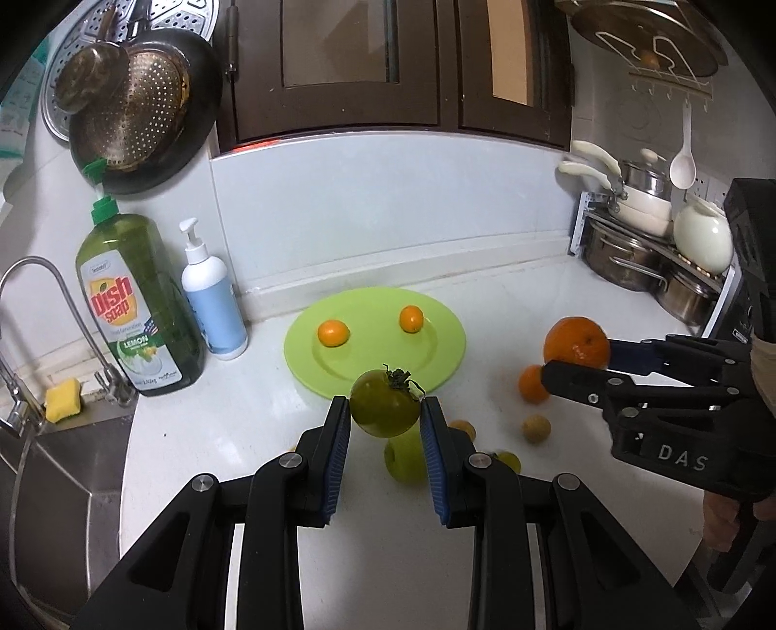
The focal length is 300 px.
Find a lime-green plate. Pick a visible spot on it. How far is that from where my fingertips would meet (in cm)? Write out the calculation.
Where the fingertips would meet: pixel (383, 407), depth ≈ 13.1 cm
Lime-green plate: pixel (432, 353), depth ≈ 35.2 cm
Forward = object depth − fingertip depth = 35.2 − 13.1 = 22.1 cm
Right of the fingertips ≈ 5.7 cm
Down from the fingertips ≈ -0.7 cm
Straight-line distance = √(forward² + right² + down²) = √(22.1² + 5.7² + (-0.7)²) = 22.8 cm
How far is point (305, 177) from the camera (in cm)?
35.5
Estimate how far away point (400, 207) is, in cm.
43.4
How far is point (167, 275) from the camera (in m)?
0.274
